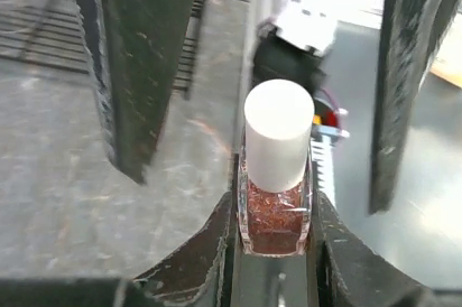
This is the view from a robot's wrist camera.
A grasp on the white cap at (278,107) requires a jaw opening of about 1.4 cm.
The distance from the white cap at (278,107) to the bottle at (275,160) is 1.3 cm.
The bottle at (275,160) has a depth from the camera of 10.3 cm.
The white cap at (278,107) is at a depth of 9.8 cm.
